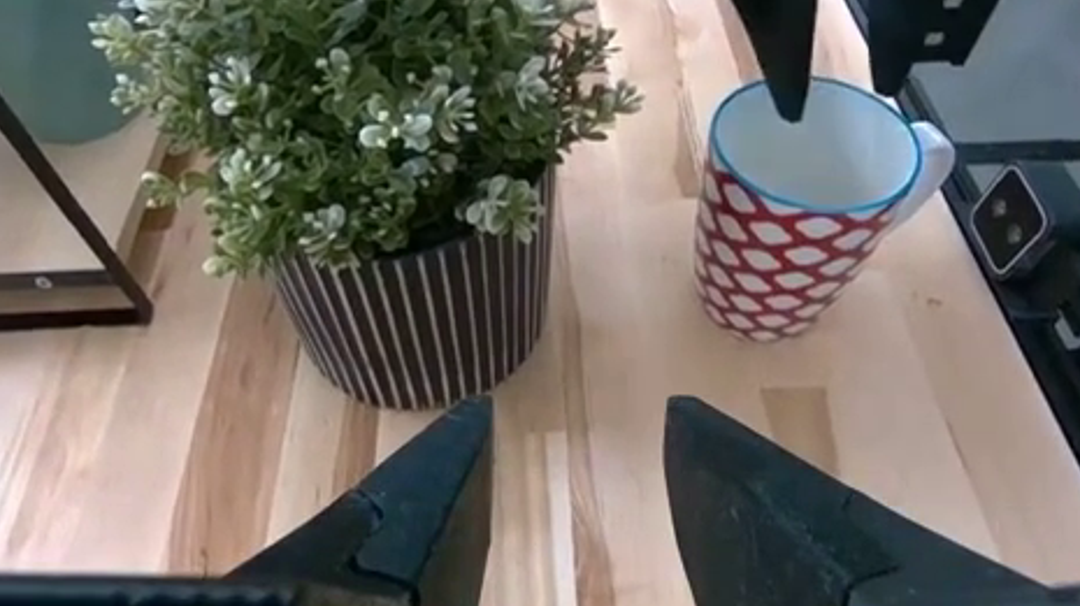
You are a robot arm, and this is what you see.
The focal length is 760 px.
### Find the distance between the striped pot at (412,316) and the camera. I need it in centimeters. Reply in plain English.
The distance from the camera to the striped pot at (412,316) is 29.5 cm.

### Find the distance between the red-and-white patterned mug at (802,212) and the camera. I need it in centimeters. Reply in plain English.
The distance from the camera to the red-and-white patterned mug at (802,212) is 28.9 cm.

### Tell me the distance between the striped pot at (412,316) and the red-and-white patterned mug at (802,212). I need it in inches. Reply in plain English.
Between the striped pot at (412,316) and the red-and-white patterned mug at (802,212), the distance is 6.2 in.

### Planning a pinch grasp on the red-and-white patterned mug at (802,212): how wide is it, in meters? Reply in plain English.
The physical width of the red-and-white patterned mug at (802,212) comes out to 0.115 m.

